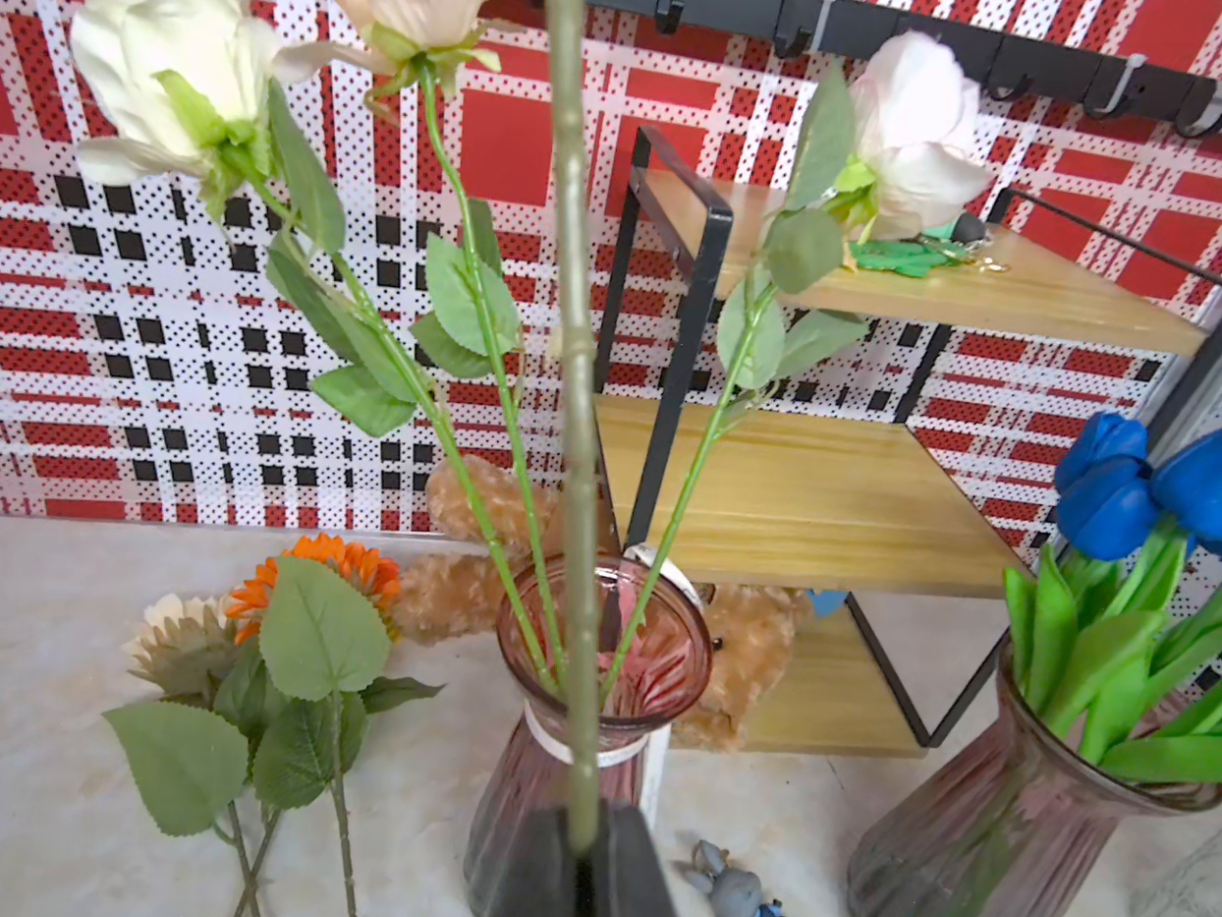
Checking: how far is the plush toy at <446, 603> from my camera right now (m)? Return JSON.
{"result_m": 0.472}
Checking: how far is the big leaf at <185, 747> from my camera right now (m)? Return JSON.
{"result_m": 0.412}
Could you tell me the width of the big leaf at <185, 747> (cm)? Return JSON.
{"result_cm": 7.4}
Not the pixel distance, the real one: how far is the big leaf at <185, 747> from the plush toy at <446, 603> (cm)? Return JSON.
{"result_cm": 17.8}
